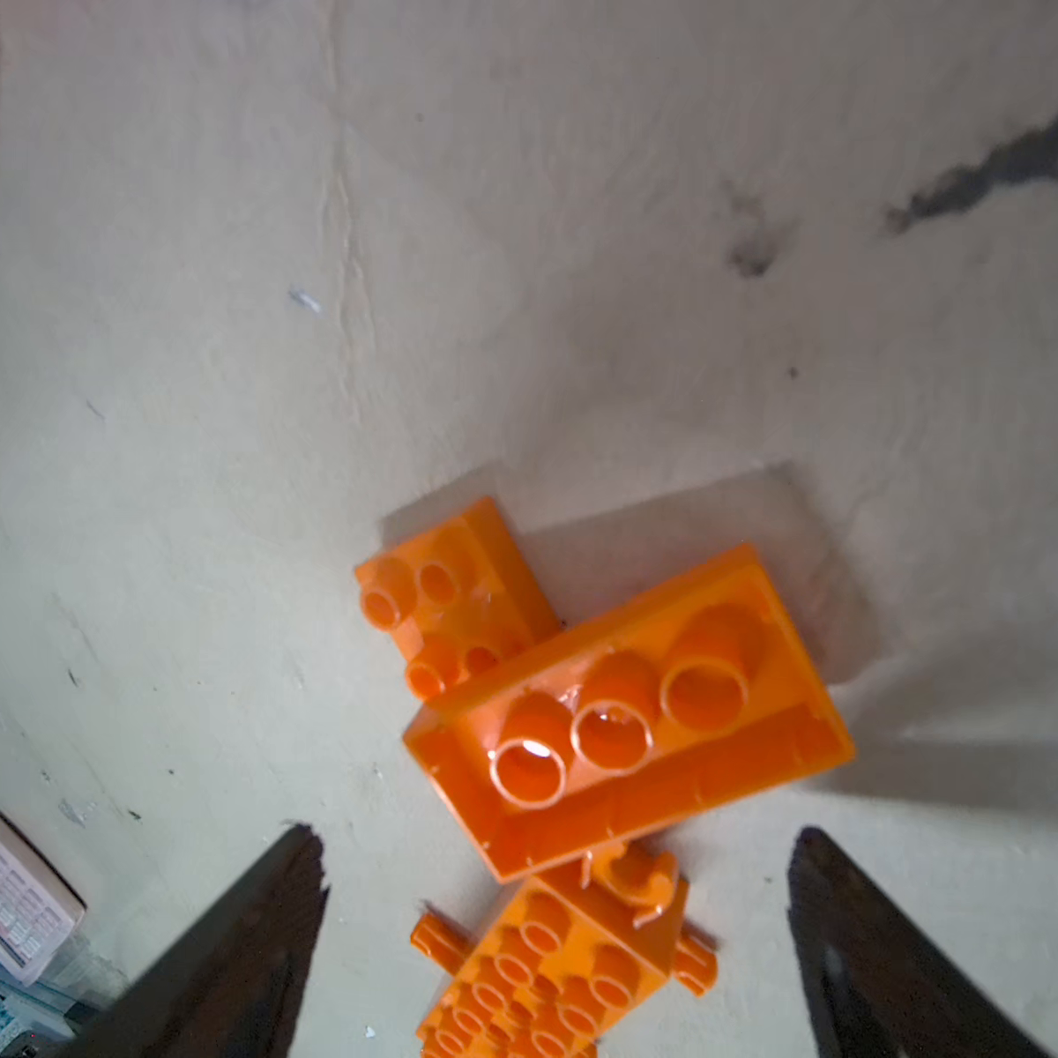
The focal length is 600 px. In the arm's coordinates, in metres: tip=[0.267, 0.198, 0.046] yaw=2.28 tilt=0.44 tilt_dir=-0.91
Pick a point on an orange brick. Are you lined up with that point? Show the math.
Orange brick: pixel (663, 711)
Going straight down, the gripper lands at: (571, 816)
Offset right in the picture ~ 0.013 m
Offset up in the picture ~ 0.024 m
Picture right, in the arm's axes = (cos(yaw), sin(yaw)) = (cos(2.28), sin(2.28)) = (-0.651, 0.759)
Picture up, in the arm's axes = (-sin(yaw), cos(yaw)) = (-0.759, -0.651)
Move = offset right * picture right + offset up * picture up = 0.013 * (-0.651, 0.759) + 0.024 * (-0.759, -0.651) = (-0.027, -0.006) m
Target = tip + move = (0.267, 0.198) + (-0.027, -0.006) = (0.240, 0.192) m
Distance to move = sqrt((-0.027)**2 + (-0.006)**2) = 0.028 m
Lined up (within 0.02 m)? 0.028 >= 0.02, so no
